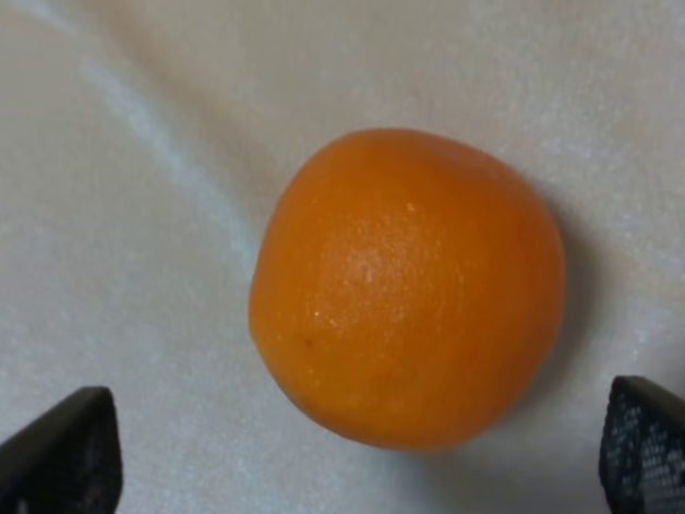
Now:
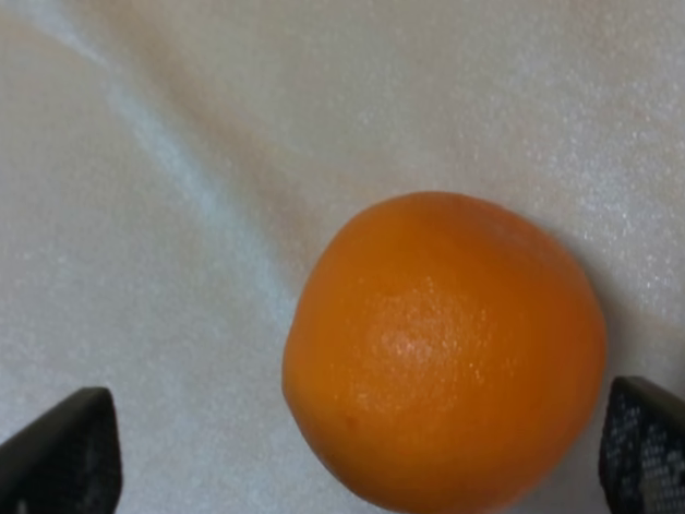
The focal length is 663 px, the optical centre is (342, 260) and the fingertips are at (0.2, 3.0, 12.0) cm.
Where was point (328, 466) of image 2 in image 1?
[294, 399]
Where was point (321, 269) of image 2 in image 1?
[282, 204]
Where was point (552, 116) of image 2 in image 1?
[508, 59]
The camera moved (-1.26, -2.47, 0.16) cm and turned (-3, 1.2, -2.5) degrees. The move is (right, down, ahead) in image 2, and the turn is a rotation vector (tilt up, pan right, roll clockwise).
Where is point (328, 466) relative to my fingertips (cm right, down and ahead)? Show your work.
Match in image 1: (294, 399)
Lens distortion: small
Corrected for the turn = (294, 399) rotated by (3, -1.2, 2.5) degrees = (275, 361)
Parallax in y = 361 - 466 = -105 px
Pixels from centre = 361 - 260 = 101 px
Depth = (focal length * move down - pixels from centre * move ahead) / parallax = (663 * (-2.47) - 101 * 0.16) / (-105) = (-1637.61 - 16.16) / (-105) = -1653.77 / (-105) = 15.8 cm
Right of the camera = (x - centre x) * depth / focal length = (328 - 342) * 15.8 / 663 = -0.3 cm
Down from the camera = (y - centre y) * depth / focal length = (466 - 260) * 15.8 / 663 = 4.9 cm
Offset = (right, down, depth) - fingertips = (-0.3, 4.9, 15.8) - (0.2, 3.0, 12.0) = (-0.5, 1.9, 3.8) cm
Between the fingers? no
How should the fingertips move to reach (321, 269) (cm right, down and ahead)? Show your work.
Match in image 1: (282, 204)
Lens distortion: small
Corrected for the turn = (282, 204) rotated by (3, -1.2, 2.5) degrees = (271, 166)
Parallax in y = 166 - 269 = -103 px
Pixels from centre = 166 - 260 = -94 px
Depth = (focal length * move down - pixels from centre * move ahead) / parallax = (663 * (-2.47) - (-94) * 0.16) / (-103) = (-1637.61 - (-15.04)) / (-103) = -1622.57 / (-103) = 15.8 cm
Right of the camera = (x - centre x) * depth / focal length = (321 - 342) * 15.8 / 663 = -0.5 cm
Down from the camera = (y - centre y) * depth / focal length = (269 - 260) * 15.8 / 663 = 0.2 cm
Offset = (right, down, depth) - fingertips = (-0.5, 0.2, 15.8) - (0.2, 3.0, 12.0) = (-0.7, -2.8, 3.8) cm
Between the fingers? no
